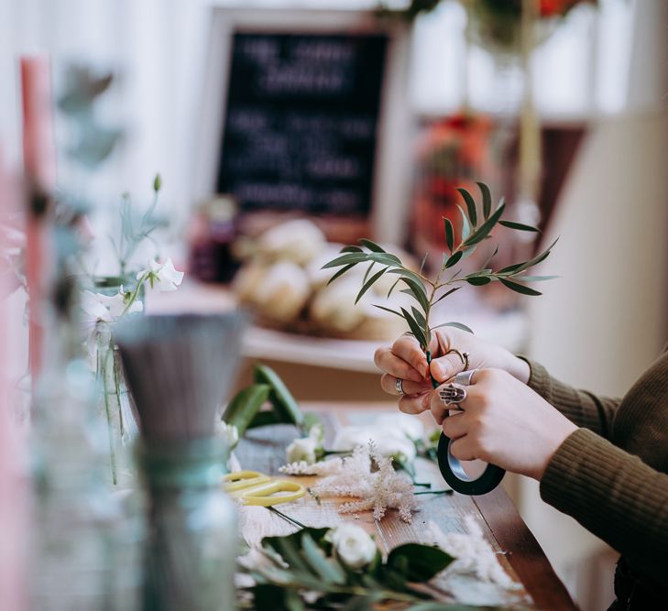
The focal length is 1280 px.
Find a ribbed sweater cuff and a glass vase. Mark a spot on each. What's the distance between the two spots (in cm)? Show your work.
Ribbed sweater cuff: pixel (578, 473), depth ≈ 122.4 cm
Glass vase: pixel (116, 392), depth ≈ 128.4 cm
Offset in the image plane ≈ 45.8 cm
Depth offset = 128.4 - 122.4 = 6.0 cm
Straight-line distance = sqrt(offset in the image plane^2 + depth offset^2) = sqrt(45.8^2 + 6.0^2) = 46.2 cm
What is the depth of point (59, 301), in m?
0.964
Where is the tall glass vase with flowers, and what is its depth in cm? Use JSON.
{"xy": [104, 321], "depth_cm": 128.3}
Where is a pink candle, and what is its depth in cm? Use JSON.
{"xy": [38, 188], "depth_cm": 98.6}
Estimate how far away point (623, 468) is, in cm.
122.3
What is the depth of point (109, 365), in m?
1.282
